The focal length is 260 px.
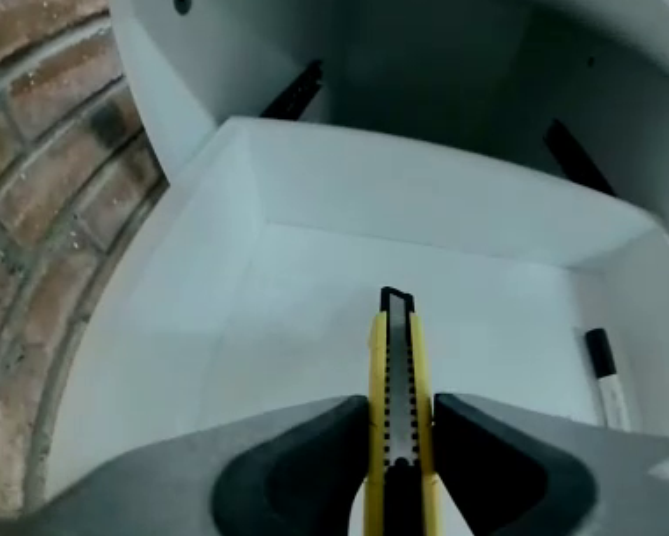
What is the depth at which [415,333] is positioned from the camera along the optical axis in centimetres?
12.6

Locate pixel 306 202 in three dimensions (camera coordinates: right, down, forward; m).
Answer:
(-0.020, -0.044, 0.183)

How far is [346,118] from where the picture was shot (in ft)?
2.04

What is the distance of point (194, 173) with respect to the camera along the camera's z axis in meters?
0.12

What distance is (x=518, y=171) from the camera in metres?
0.13

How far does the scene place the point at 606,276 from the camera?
0.546ft

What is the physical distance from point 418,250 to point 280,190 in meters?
0.11

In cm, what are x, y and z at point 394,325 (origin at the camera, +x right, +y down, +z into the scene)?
(3.0, 3.0, 13.2)

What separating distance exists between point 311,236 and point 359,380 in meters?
0.11

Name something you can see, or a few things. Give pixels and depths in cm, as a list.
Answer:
- yellow-and-black utility knife (394, 350): 12.3 cm

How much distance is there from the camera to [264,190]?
0.591 ft

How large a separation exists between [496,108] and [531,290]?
1.859 feet

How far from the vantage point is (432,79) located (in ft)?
1.63

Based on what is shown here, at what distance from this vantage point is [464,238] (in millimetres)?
178

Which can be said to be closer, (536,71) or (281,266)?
(281,266)

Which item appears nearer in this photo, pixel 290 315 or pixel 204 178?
pixel 204 178

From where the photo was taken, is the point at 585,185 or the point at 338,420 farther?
the point at 585,185

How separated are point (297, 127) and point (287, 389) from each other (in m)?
0.15
